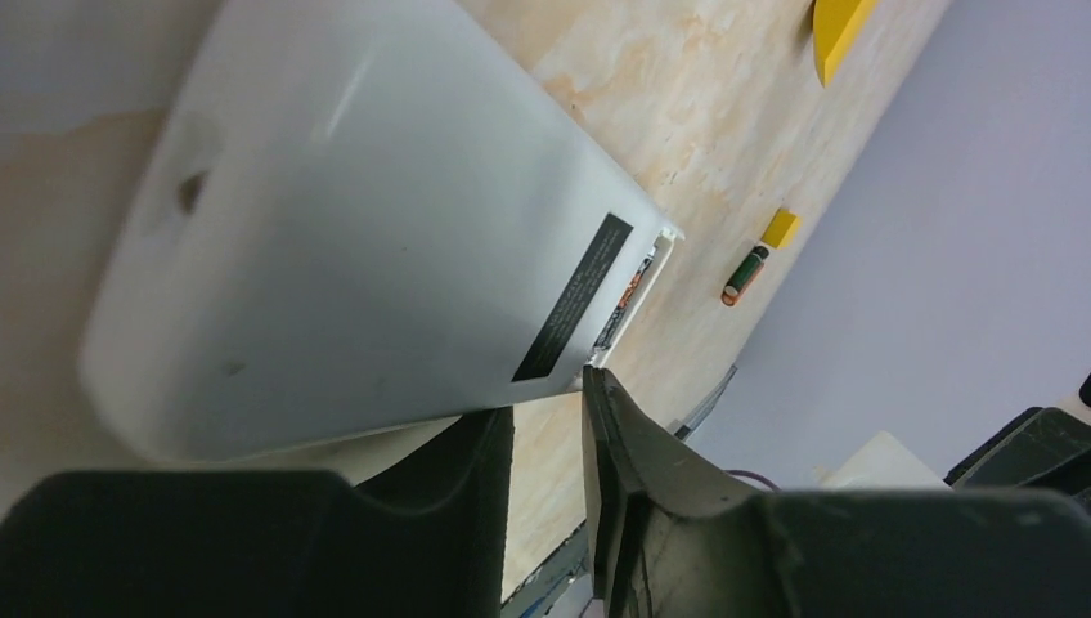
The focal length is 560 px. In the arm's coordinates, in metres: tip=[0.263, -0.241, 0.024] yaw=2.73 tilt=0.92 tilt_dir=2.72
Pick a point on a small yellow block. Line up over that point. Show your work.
Small yellow block: pixel (779, 234)
Spot straight below the gripper: (554, 381)
Offset right in the image ≈ 0.249 m
Offset up in the image ≈ -0.129 m, after correcting for the viewing angle (in raw pixels, the point is above the landing spot)
Image right, in the arm's axes = (cos(yaw), sin(yaw)) = (cos(2.73), sin(2.73)) = (-0.916, 0.400)
Image up, in the arm's axes = (-sin(yaw), cos(yaw)) = (-0.400, -0.916)
Move = offset right * image right + offset up * image up = 0.249 * (-0.916, 0.400) + (-0.129) * (-0.400, -0.916) = (-0.176, 0.218) m
Goal = tip + move = (0.263, -0.241) + (-0.176, 0.218) = (0.087, -0.023) m
Length of the move = sqrt((-0.176)^2 + 0.218^2) = 0.280 m
Lined up before the move (within 0.02 m)? 0.280 >= 0.02, so no
